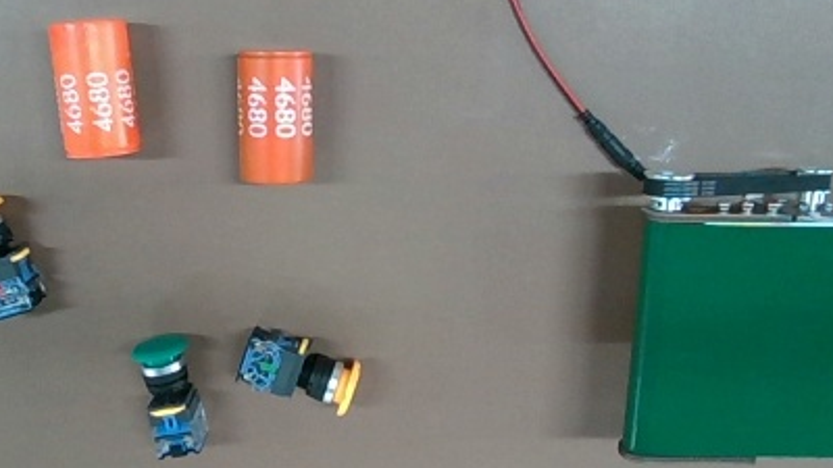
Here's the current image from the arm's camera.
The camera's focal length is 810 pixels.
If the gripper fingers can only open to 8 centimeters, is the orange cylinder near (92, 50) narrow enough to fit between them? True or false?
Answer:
True
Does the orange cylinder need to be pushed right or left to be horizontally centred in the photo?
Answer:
Right
